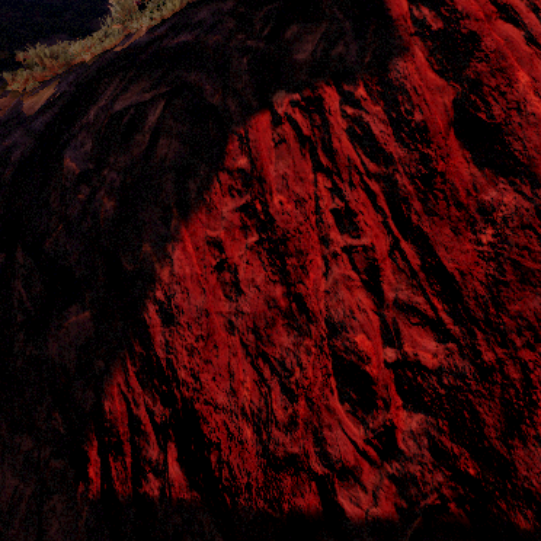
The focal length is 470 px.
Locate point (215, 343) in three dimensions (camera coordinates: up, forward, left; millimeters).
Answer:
(-375, 2380, 281)

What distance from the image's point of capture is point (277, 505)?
2.10 m

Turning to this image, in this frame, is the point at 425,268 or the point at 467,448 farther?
the point at 425,268

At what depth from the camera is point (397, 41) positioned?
225 centimetres

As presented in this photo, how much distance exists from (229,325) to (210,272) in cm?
31

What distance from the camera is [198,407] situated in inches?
92.7

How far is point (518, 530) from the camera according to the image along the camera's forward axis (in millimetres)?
1726

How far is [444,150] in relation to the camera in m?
2.09

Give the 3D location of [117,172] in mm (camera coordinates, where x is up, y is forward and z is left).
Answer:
(620, 2913, 970)

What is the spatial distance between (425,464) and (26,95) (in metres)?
5.38

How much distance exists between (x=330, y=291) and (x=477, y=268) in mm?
633

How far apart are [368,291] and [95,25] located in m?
8.96

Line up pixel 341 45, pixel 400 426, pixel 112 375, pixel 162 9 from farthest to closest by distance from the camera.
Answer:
1. pixel 162 9
2. pixel 112 375
3. pixel 341 45
4. pixel 400 426

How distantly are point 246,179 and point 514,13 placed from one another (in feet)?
4.69

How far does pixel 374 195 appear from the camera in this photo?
85.8 inches

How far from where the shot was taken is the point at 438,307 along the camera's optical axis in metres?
1.98

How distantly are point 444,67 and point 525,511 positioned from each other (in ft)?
6.14

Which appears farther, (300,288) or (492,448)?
(300,288)

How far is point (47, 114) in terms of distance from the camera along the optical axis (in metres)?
4.00

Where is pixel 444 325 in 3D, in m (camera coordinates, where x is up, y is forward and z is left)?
(-0.23, 1.96, -0.72)

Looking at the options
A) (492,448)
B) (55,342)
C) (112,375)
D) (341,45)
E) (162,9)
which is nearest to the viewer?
(492,448)

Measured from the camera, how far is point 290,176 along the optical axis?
236 centimetres

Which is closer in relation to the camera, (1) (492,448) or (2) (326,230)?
(1) (492,448)
